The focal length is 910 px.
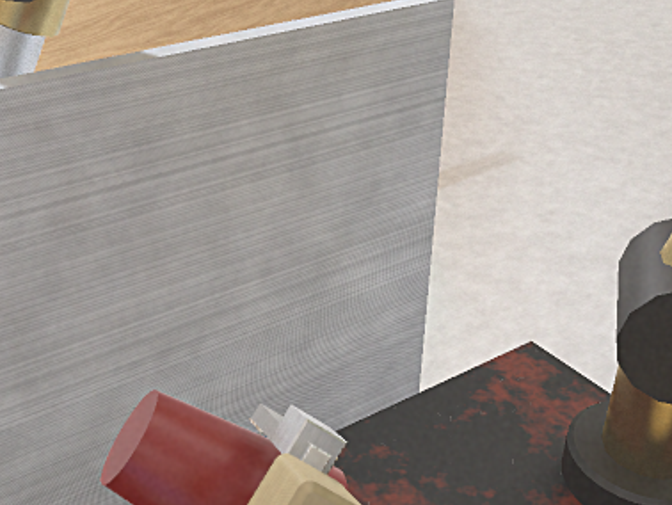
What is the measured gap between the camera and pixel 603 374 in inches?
87.49

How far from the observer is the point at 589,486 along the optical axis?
0.64 m

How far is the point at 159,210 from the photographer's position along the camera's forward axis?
0.71 meters

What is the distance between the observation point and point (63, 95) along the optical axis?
0.62 meters

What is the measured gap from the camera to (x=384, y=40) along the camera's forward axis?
77.5 centimetres

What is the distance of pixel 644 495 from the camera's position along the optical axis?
24.31 inches

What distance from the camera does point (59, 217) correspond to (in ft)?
2.17
